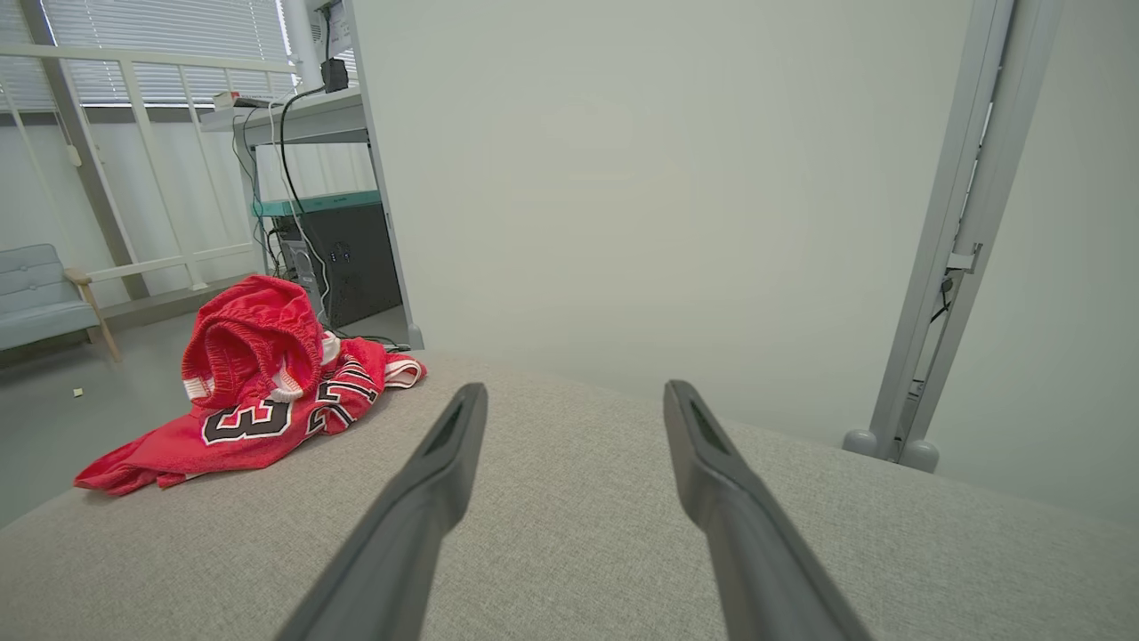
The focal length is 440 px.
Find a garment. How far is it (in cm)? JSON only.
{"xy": [248, 392], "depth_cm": 38.6}
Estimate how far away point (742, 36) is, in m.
0.517
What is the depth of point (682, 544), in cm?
26.9
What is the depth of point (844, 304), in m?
0.562
